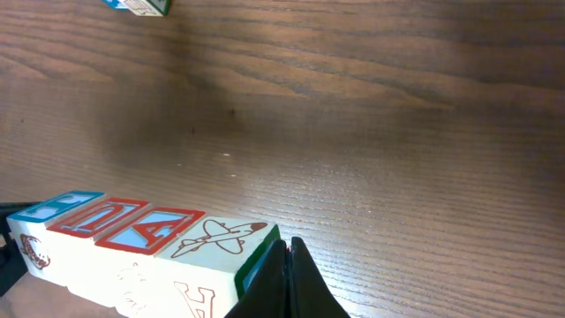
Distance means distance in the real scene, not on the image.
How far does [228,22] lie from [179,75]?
0.06 m

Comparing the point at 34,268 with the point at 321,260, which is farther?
the point at 321,260

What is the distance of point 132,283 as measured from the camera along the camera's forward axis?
0.10 metres

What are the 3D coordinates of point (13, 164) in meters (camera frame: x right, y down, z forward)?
(-0.273, 0.007, 0.291)

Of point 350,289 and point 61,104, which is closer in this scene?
point 350,289

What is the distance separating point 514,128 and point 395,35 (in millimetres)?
100

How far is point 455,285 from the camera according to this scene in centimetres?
18.4

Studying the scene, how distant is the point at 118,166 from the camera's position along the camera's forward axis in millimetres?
258

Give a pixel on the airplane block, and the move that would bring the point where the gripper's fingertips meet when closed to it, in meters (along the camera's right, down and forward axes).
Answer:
(216, 238), offset (-0.021, -0.007, 0.002)

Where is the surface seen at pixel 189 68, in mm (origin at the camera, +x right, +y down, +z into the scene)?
(-79, -78, 250)

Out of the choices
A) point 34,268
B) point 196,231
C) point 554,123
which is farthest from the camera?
point 554,123

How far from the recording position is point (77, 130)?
275mm

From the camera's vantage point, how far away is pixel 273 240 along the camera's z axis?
10.0 centimetres

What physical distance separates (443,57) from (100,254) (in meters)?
0.23

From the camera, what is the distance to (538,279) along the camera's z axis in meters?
0.17

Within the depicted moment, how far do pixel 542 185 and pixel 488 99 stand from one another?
0.06 meters

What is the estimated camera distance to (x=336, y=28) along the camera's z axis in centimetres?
22.0

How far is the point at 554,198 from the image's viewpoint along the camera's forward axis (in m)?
0.17
